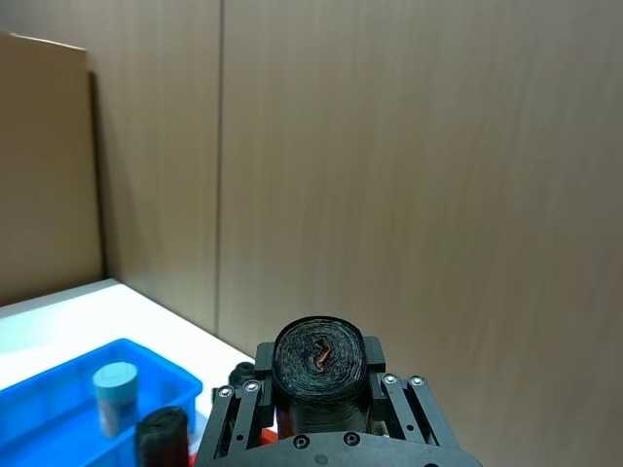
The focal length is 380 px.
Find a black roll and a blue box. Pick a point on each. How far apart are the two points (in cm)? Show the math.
Black roll: at (318, 357), depth: about 14.3 cm
Blue box: at (51, 428), depth: about 48.5 cm
Offset across the image: about 39.0 cm
Depth offset = 48.5 - 14.3 = 34.2 cm
Straight-line distance = sqrt(offset across the image^2 + depth offset^2) = sqrt(39.0^2 + 34.2^2) = 51.9 cm
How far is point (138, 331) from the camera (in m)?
0.73
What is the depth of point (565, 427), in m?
0.40
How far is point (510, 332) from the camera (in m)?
0.41
